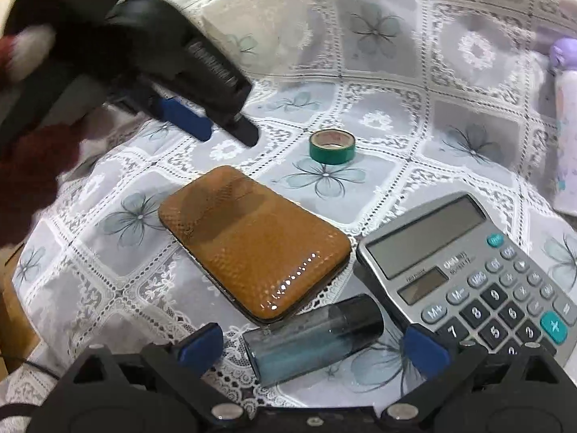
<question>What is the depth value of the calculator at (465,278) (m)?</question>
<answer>0.172 metres.</answer>
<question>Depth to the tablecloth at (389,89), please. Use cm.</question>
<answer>32.7 centimetres.</answer>
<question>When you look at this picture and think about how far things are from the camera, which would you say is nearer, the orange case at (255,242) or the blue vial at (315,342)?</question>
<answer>The blue vial.</answer>
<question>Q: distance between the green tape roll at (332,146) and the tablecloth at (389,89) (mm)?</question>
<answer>130 millimetres.</answer>
